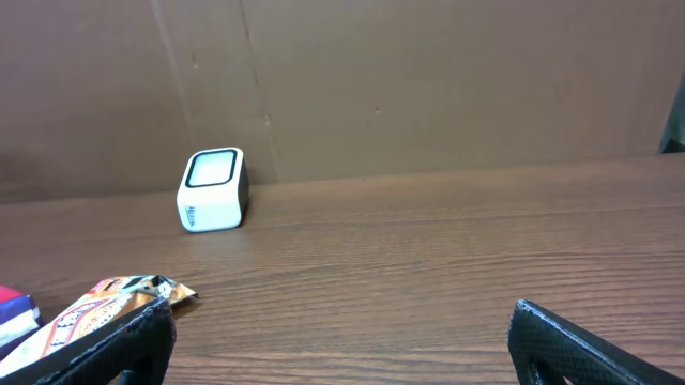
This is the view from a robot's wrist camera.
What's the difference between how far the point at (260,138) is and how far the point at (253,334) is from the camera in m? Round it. roughly 0.29m
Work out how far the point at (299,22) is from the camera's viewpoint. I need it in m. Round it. roughly 0.53m
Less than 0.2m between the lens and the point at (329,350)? nope
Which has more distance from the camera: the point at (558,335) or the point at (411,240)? the point at (411,240)
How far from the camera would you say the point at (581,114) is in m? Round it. roughly 0.57m
